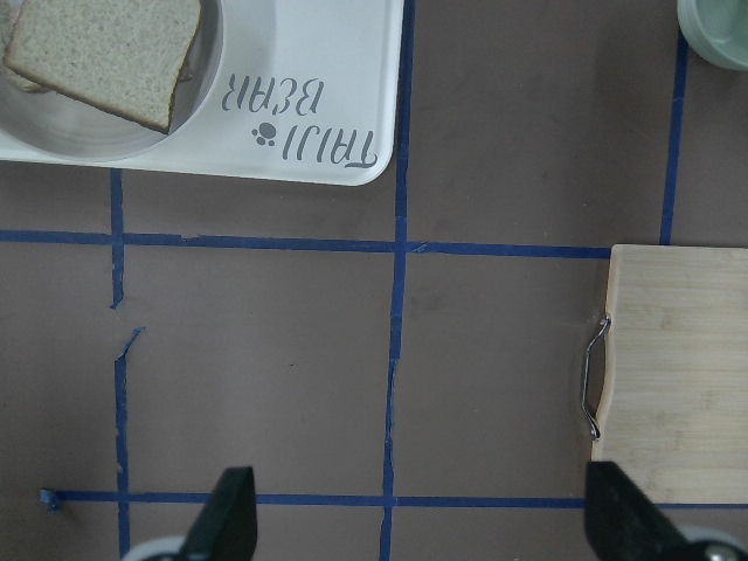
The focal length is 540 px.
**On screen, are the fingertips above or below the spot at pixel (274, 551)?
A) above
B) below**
A

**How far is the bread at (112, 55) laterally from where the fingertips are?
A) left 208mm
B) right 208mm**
A

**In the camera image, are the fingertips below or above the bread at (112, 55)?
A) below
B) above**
A

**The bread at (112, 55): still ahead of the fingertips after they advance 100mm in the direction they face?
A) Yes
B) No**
A

